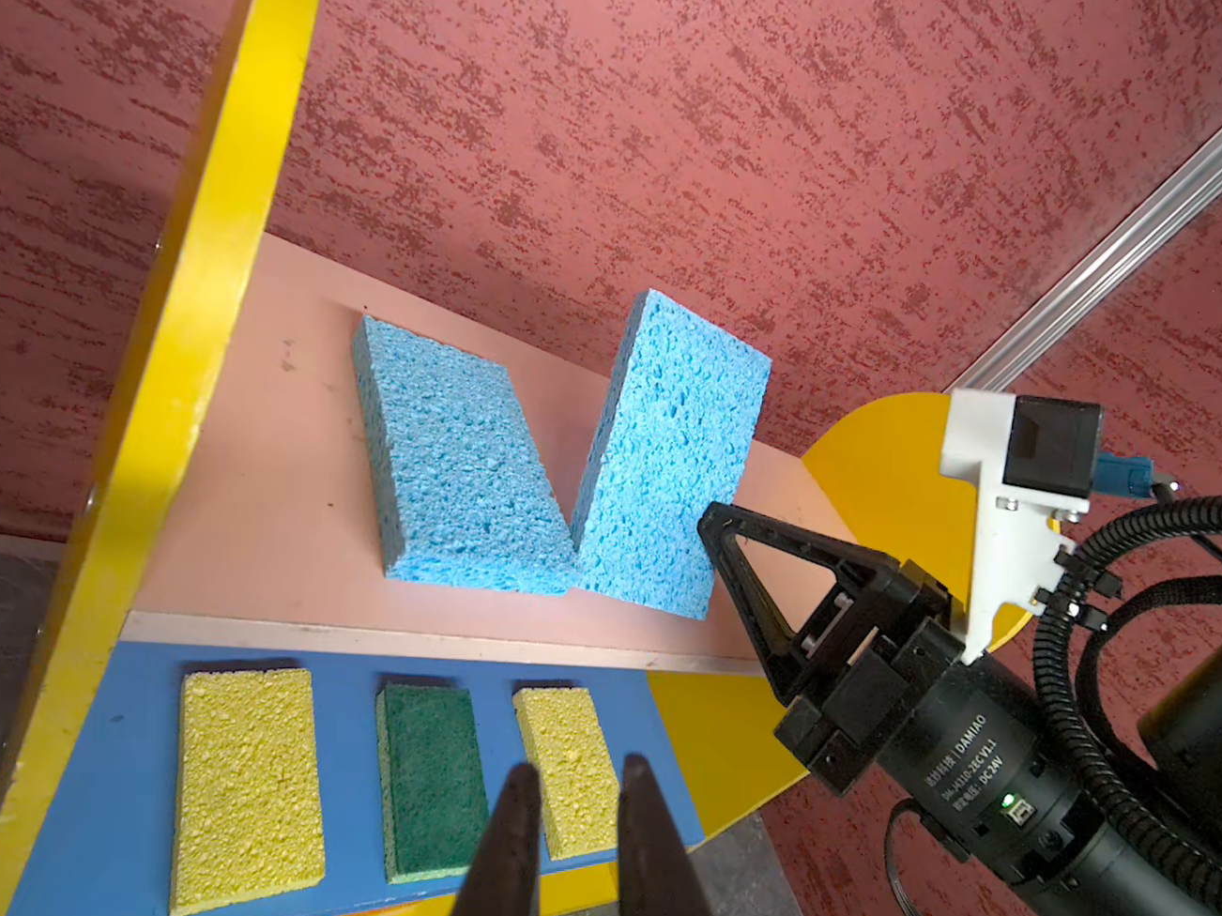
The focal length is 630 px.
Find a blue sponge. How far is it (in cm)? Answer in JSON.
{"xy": [690, 381], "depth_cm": 27.9}
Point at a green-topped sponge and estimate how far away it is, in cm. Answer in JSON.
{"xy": [433, 788], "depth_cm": 43.1}
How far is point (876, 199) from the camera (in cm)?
57.1
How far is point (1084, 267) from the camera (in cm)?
71.8
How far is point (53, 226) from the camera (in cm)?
40.5
